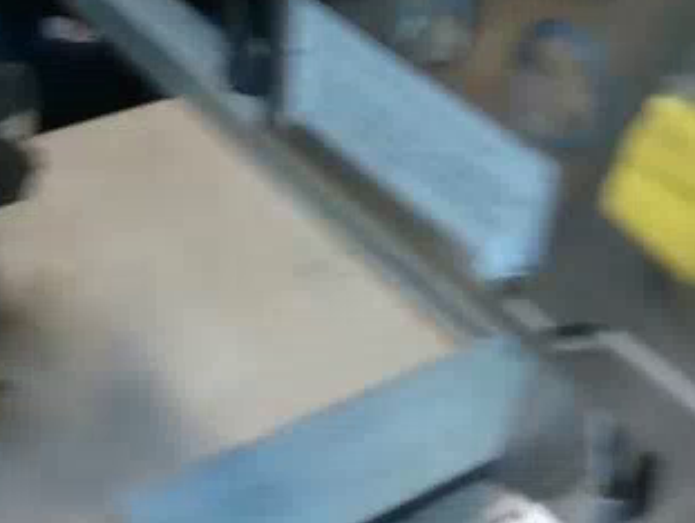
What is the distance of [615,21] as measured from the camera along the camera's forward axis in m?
0.189

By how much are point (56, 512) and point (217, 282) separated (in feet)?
0.479

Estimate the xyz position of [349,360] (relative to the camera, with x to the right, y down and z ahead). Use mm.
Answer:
(1, 41, 563)

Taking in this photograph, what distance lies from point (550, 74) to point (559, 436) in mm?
222

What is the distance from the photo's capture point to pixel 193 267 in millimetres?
605

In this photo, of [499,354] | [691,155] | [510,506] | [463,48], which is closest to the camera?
[691,155]

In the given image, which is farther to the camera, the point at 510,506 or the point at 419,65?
the point at 510,506

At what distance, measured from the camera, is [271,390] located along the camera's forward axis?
21.46 inches

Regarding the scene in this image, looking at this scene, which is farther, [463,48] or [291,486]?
[291,486]

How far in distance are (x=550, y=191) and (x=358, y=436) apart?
25.7 cm

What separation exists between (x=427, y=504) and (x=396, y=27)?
242 millimetres

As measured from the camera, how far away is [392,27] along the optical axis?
0.230 metres

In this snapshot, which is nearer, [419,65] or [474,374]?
[419,65]

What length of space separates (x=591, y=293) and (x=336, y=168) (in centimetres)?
6.6

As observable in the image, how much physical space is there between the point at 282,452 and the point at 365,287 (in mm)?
165

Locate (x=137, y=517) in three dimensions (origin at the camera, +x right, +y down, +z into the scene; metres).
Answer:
(-0.065, 0.080, 0.421)

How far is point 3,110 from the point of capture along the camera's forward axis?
1.593 feet

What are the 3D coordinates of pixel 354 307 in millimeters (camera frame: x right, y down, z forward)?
(3, 20, 590)

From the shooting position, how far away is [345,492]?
436 millimetres

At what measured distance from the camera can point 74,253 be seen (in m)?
0.606

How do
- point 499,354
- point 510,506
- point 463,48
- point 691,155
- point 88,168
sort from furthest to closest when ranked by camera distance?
point 88,168
point 499,354
point 510,506
point 463,48
point 691,155

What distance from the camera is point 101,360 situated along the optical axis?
21.74 inches

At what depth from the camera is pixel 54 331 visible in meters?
0.564
